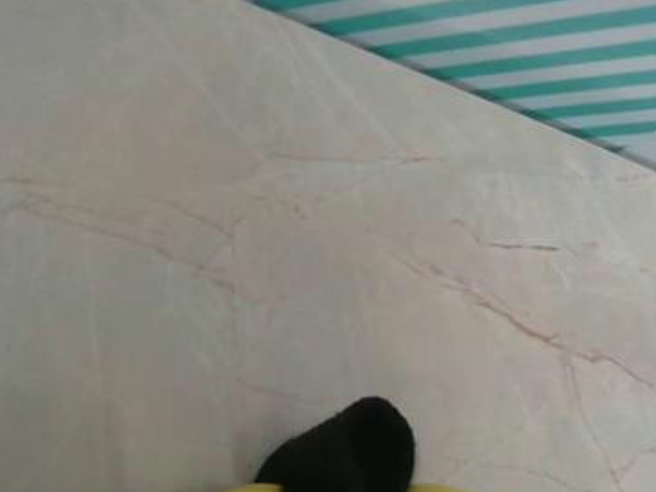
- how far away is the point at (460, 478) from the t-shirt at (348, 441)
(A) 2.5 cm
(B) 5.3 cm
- A
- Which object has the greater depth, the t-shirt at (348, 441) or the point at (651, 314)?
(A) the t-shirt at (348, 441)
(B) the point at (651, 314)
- B
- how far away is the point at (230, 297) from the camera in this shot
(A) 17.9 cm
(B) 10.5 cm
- B
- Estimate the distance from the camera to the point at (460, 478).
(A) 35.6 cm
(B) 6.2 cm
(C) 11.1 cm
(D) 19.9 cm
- C
